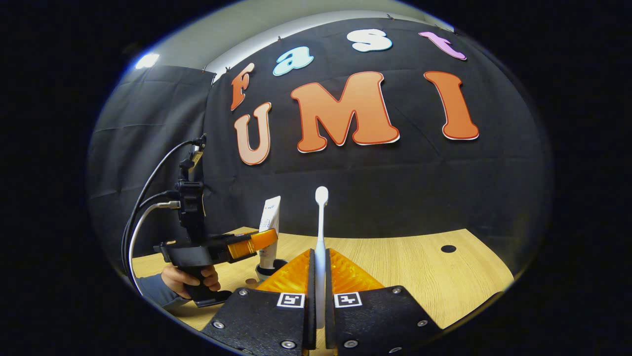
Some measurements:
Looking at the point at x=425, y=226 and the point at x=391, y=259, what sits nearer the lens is the point at x=391, y=259.
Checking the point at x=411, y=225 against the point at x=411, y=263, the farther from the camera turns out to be the point at x=411, y=225.
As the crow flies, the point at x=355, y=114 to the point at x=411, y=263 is five hundred forty-five millimetres.
